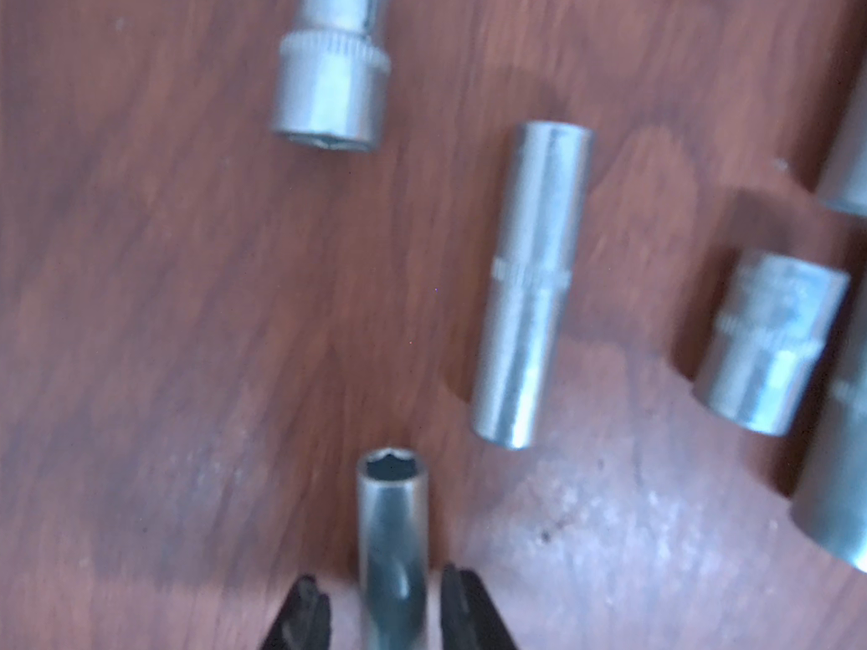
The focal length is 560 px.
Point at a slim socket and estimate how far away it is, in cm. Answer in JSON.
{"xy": [385, 511], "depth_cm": 9.1}
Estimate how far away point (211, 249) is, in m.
0.093
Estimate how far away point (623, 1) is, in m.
0.085
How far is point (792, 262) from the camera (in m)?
0.084
